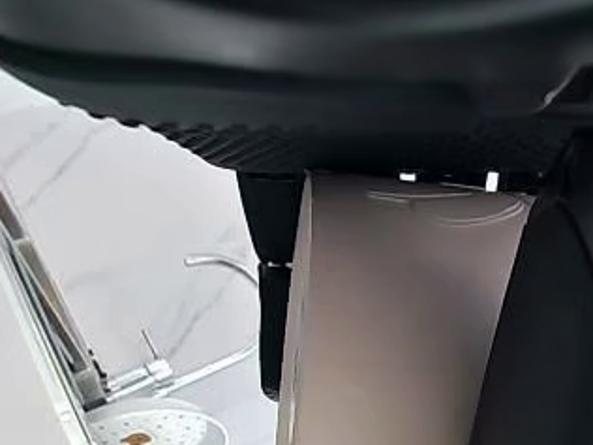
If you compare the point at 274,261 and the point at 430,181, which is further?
the point at 274,261

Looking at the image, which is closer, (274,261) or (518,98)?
(518,98)

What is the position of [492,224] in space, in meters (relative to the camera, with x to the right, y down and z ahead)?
(0.031, 0.000, 0.087)

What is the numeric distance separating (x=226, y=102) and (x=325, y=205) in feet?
0.099

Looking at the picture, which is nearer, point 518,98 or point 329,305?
point 518,98

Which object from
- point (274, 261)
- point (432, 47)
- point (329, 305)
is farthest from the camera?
point (274, 261)

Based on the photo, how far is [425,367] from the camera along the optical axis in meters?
0.084

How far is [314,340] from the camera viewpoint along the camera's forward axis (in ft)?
0.283

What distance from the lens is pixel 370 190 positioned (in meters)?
0.093

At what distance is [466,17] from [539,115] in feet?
0.082

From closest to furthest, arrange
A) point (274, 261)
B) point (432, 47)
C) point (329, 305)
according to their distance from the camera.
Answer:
point (432, 47), point (329, 305), point (274, 261)

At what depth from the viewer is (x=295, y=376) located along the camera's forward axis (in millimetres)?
88

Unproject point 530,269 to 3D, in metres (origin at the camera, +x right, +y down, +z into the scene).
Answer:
(0.029, 0.006, 0.067)

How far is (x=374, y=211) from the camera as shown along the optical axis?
91mm

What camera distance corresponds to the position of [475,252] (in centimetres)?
8.6

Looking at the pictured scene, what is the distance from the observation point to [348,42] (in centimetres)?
5.6

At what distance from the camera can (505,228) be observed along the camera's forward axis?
0.086m

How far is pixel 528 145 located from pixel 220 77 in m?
0.047

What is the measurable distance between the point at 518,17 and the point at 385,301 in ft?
0.154

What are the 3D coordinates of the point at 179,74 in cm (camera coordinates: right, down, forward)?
(-1.1, -1.5, 6.4)

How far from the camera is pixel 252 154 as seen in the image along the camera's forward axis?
0.325 feet

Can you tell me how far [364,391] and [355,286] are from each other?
0.64 inches

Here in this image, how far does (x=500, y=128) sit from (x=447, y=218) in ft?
0.057
